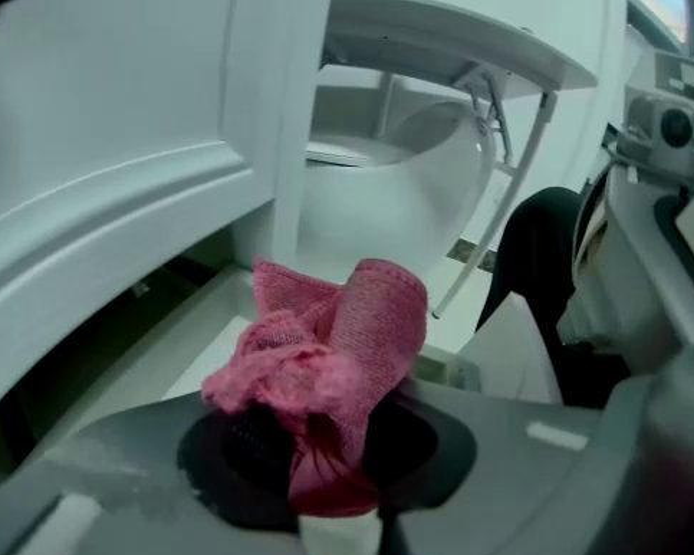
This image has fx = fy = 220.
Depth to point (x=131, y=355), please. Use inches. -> Close to 4.1 inches.
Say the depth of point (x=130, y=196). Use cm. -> Somewhere near 5.4 centimetres.
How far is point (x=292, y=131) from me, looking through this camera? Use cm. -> Looks like 14.2 centimetres.
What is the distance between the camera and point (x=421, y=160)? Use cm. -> It's 42.9 centimetres away.
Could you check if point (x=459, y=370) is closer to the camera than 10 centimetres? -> no
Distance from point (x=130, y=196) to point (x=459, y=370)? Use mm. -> Around 232 millimetres.
